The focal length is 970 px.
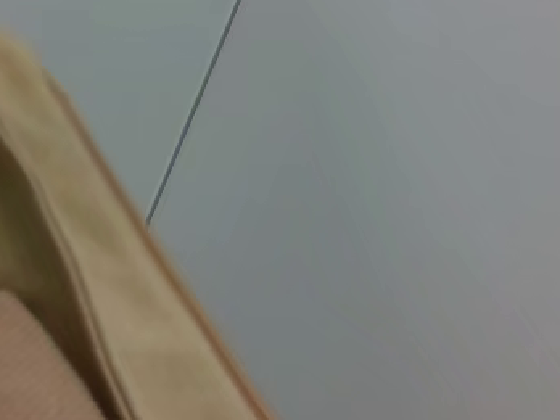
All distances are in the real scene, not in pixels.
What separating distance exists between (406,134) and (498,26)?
3.29 inches

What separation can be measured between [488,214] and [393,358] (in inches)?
3.79

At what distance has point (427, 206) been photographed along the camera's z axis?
0.572 meters

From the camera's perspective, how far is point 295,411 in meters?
0.563

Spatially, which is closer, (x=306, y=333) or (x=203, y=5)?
(x=306, y=333)

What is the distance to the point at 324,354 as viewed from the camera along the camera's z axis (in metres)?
0.568

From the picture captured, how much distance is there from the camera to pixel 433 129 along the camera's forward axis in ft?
1.922

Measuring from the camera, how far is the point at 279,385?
1.876 feet

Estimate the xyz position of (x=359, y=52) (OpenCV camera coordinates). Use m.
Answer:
(0.050, -0.100, 0.620)

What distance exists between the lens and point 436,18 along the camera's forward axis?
60.7 cm

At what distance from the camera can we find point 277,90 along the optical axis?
635mm

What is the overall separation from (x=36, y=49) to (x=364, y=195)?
29.6cm

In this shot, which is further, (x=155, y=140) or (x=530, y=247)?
(x=155, y=140)

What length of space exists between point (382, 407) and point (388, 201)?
0.391ft

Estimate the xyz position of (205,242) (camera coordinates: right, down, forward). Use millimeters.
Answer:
(-48, 21, 620)

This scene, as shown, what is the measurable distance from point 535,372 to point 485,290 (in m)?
0.050

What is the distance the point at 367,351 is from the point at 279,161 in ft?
0.442

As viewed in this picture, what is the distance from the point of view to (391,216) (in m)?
0.578

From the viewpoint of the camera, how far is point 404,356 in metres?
0.550

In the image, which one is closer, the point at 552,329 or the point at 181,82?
the point at 552,329

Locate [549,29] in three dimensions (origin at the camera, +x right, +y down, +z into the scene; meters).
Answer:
(0.155, -0.105, 0.577)
